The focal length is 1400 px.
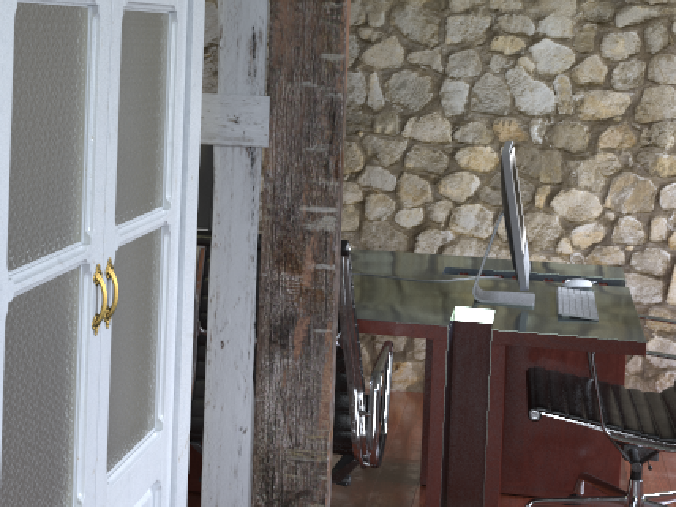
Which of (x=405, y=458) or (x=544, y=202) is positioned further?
(x=544, y=202)

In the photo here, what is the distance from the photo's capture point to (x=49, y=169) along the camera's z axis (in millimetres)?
2143

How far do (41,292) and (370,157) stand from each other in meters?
4.03

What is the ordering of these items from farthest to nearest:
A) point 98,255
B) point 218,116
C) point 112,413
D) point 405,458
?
point 405,458
point 218,116
point 112,413
point 98,255

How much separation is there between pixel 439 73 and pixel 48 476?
13.2 feet

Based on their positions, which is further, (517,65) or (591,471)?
(517,65)

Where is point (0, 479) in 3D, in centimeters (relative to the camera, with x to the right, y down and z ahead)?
(-49, 33, 205)

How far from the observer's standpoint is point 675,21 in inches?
230

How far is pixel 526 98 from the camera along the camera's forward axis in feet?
19.6

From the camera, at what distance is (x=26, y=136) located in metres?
2.03

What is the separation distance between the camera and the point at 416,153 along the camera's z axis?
20.0ft

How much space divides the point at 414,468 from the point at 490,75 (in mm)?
1769

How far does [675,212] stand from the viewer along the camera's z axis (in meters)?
5.96

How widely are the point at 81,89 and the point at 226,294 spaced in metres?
1.13

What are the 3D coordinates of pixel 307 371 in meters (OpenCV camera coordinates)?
(-0.07, 0.27, 3.31)

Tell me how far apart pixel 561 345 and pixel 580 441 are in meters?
0.97

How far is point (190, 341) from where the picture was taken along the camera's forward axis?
3.02 metres

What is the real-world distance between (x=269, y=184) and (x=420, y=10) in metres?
2.92

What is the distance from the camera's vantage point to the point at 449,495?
174 inches

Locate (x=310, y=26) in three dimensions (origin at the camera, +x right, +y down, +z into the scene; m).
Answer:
(-0.06, -0.52, 3.19)

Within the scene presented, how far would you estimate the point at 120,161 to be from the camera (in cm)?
251

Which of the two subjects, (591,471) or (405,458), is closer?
(591,471)

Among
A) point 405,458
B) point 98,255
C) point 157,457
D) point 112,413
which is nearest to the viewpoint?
point 98,255
